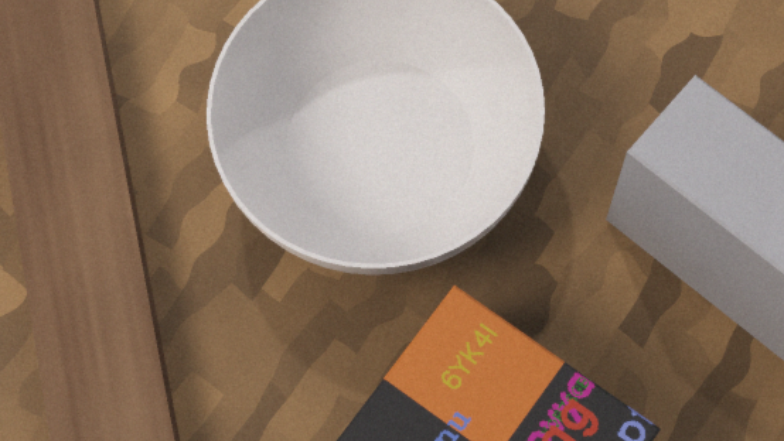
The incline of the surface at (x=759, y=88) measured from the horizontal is 0°.
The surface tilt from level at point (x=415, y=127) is 0°.
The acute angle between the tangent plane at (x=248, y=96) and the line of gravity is 39°.
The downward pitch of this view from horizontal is 71°.
